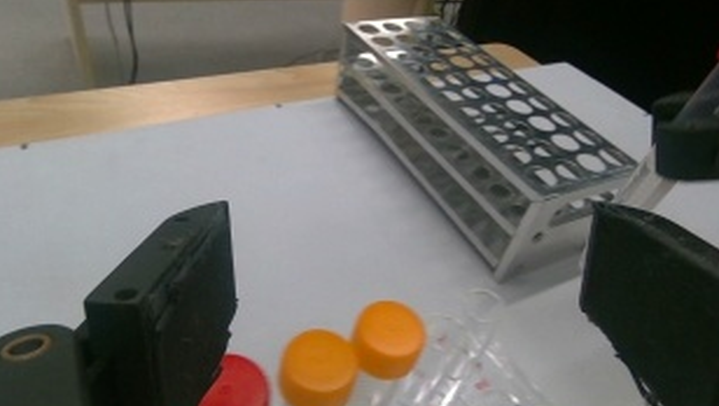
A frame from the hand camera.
In this image, which is closer: the point at (393, 208) or the point at (715, 276)? -> The point at (715, 276), I think.
the depth at the point at (52, 390)? -> Estimated at 53 mm.
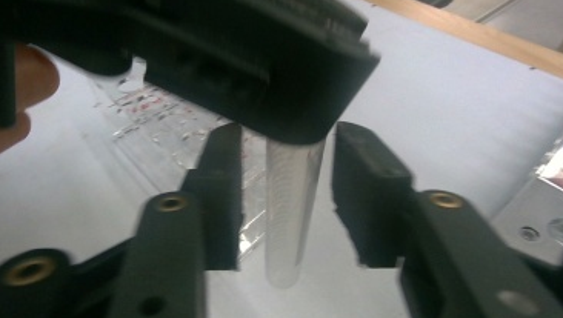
In this image, which is closer: the point at (471, 134) or the point at (546, 0)? -> The point at (471, 134), I think.
the depth at the point at (9, 240)? -> Estimated at 210 mm.
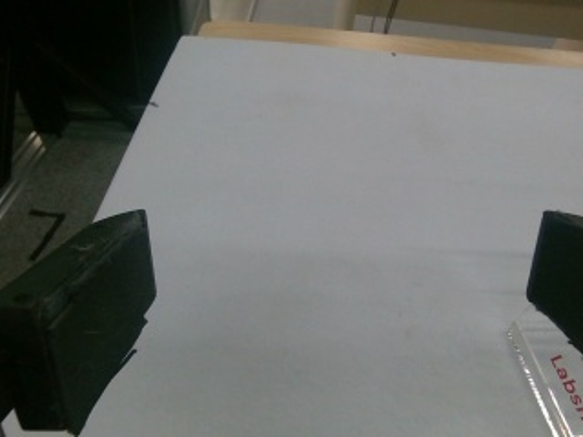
In this image, which is closer: the point at (31, 166) or the point at (137, 206)? -> The point at (137, 206), I think.
the depth at the point at (10, 182)? -> Estimated at 1159 mm.
